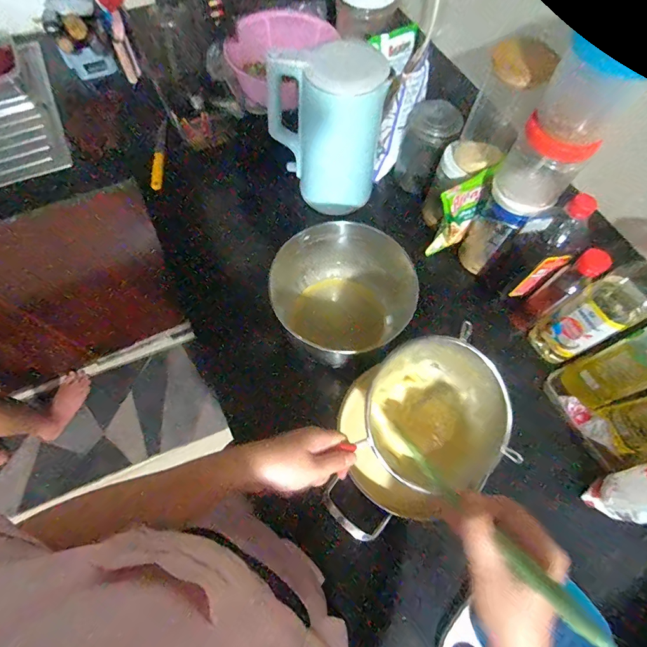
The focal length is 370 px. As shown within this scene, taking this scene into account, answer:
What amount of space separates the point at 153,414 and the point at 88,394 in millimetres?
252

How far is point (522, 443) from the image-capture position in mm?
632

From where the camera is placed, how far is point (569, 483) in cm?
57.5

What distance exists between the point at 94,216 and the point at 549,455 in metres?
1.100

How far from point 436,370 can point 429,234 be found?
15.13 inches

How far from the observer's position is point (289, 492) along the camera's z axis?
36.4 cm

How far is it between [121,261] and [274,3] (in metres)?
0.706

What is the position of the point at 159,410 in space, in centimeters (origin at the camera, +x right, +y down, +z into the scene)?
(-68.1, 35.9, 152.5)

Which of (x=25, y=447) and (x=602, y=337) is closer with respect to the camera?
(x=602, y=337)

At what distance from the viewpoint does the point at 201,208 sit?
0.852 metres

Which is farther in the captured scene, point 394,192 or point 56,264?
point 56,264

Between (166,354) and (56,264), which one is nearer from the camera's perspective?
(56,264)

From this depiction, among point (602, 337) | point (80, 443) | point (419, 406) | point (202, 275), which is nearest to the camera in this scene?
point (419, 406)

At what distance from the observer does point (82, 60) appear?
2.896 ft

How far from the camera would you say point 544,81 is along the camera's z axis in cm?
47.0

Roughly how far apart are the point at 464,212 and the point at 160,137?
665 mm

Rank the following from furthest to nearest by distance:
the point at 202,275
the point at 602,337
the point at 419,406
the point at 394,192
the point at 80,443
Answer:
the point at 80,443
the point at 202,275
the point at 394,192
the point at 602,337
the point at 419,406

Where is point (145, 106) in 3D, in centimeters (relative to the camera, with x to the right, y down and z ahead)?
(-41.6, -50.6, 85.9)

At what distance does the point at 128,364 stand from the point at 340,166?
1.178 metres

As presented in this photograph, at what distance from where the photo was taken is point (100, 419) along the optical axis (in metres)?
1.419

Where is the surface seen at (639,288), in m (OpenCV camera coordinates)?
(0.435, -0.049, 0.507)

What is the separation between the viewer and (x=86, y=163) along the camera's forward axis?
0.869 meters

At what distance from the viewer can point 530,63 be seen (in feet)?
1.556
